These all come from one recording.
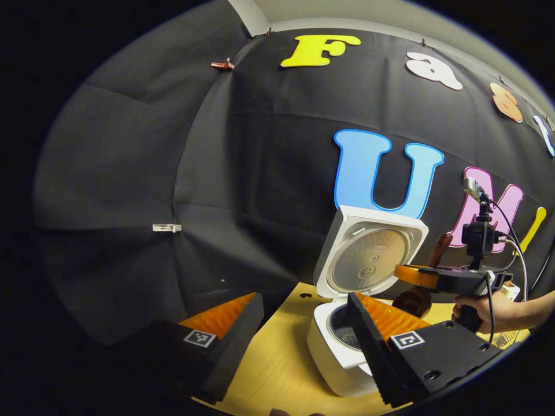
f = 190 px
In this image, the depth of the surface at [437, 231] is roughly 397 millimeters.
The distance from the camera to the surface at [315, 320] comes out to 292 millimeters.
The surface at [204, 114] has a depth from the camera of 564 millimeters.
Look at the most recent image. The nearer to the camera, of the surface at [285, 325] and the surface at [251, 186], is the surface at [285, 325].
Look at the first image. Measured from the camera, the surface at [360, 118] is 426 millimeters away.
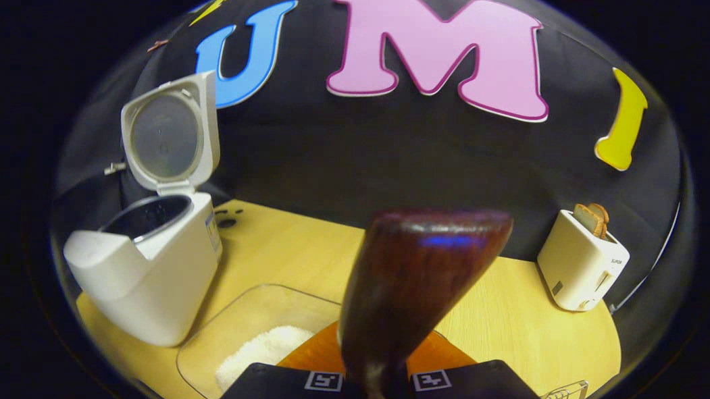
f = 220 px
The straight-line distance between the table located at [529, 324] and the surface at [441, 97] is 445 millimeters.
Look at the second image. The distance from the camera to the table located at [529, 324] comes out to 208 millimeters.
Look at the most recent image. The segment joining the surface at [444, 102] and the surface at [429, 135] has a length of 72 millimeters.
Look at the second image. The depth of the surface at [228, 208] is 643 millimeters.
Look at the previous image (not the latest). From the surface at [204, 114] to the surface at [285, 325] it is 835 millimeters.
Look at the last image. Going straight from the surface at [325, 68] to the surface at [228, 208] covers 573 millimeters.
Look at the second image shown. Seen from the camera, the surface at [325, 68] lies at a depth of 310 millimeters.
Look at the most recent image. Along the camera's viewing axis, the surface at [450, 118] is 307 millimeters out.
